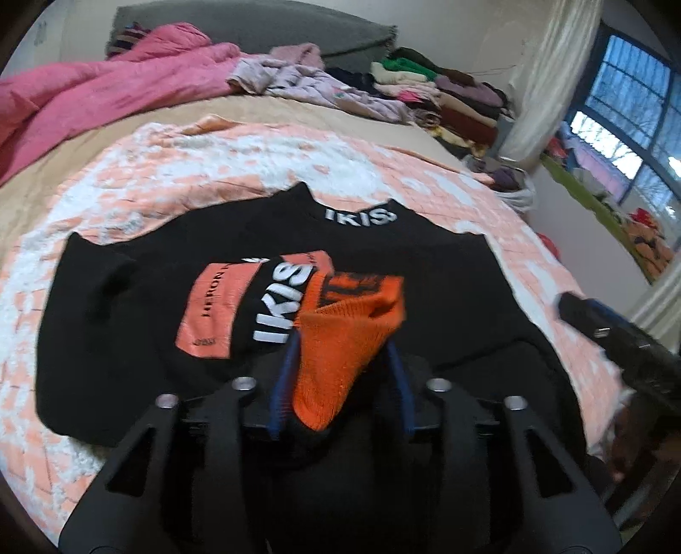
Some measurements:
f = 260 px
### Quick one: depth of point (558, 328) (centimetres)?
Maybe 28.4 cm.

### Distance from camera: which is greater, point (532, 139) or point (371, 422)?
Point (532, 139) is more distant.

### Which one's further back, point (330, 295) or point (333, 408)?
Point (330, 295) is the farther one.

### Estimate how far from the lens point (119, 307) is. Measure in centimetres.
12.9 cm, roughly.

